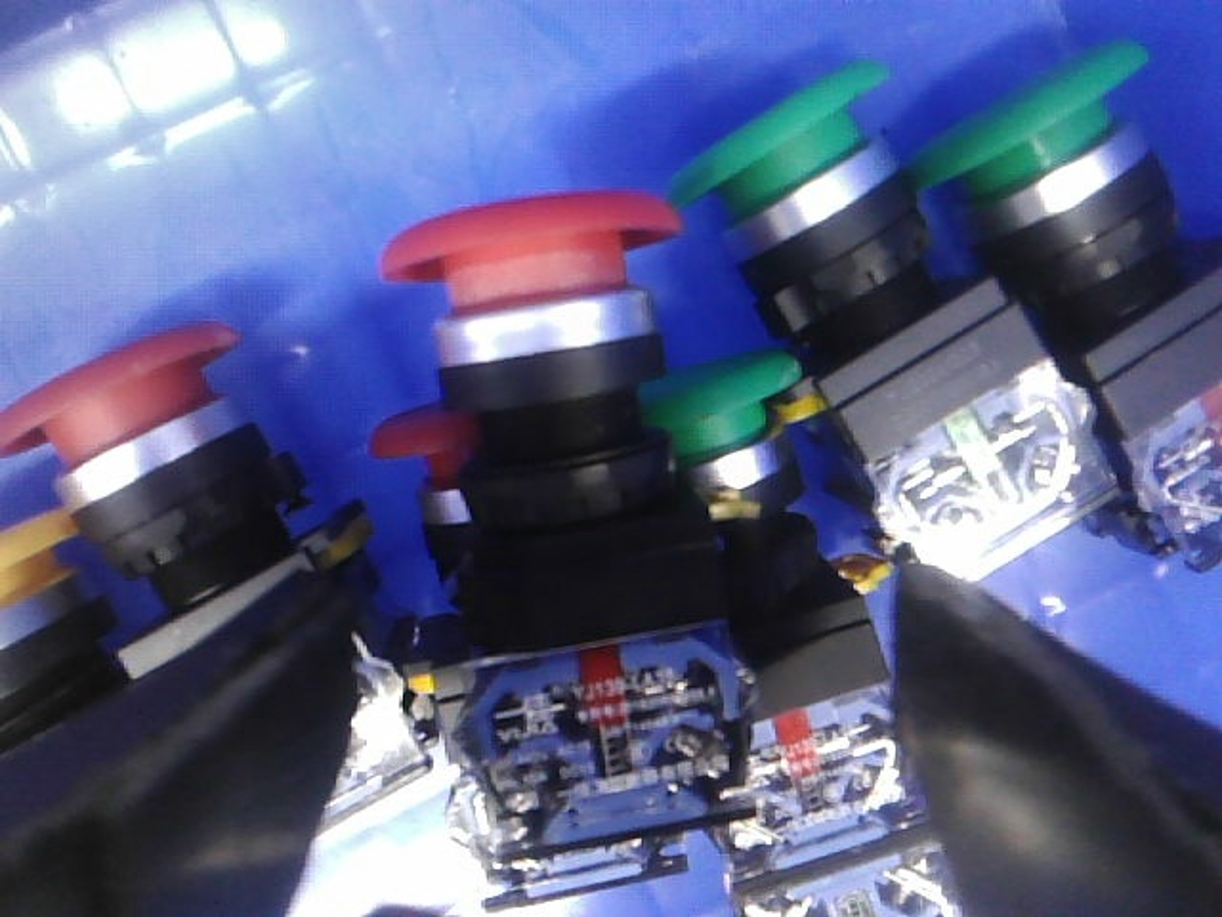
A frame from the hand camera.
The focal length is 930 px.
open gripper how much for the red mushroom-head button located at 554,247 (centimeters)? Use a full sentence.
To fit around the red mushroom-head button located at 554,247, the fingers should spread 1.2 centimeters.
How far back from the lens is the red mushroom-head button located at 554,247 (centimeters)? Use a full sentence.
From the lens, the red mushroom-head button located at 554,247 is about 10.9 centimeters away.
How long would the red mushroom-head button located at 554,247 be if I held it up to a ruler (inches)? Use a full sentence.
The actual length of the red mushroom-head button located at 554,247 is close to 1.5 inches.
